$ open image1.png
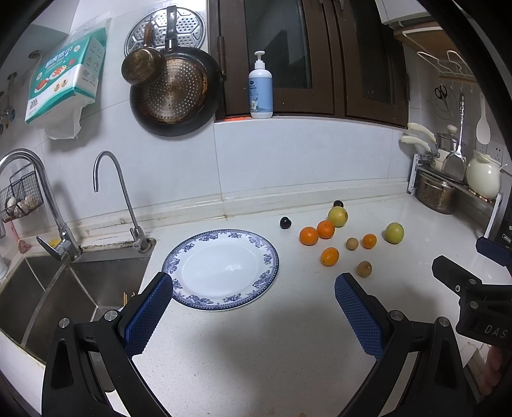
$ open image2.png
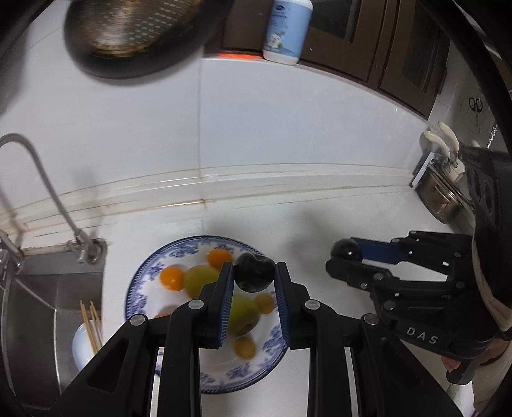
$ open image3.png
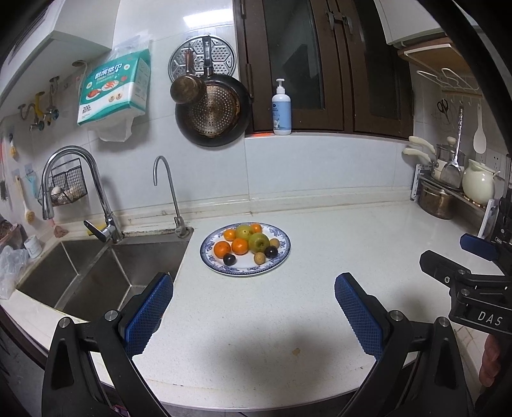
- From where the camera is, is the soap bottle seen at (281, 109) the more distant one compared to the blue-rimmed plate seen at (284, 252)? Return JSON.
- {"estimate": true}
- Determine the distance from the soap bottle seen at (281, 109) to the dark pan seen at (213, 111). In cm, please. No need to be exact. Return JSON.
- {"estimate_cm": 21}
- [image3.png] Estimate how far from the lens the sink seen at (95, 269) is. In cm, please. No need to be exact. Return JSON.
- {"estimate_cm": 47}
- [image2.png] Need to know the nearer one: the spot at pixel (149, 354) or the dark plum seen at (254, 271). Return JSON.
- {"estimate": "spot at pixel (149, 354)"}
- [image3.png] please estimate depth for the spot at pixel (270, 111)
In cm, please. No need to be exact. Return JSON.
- {"estimate_cm": 59}
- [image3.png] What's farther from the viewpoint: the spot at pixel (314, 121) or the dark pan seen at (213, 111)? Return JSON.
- {"estimate": "spot at pixel (314, 121)"}
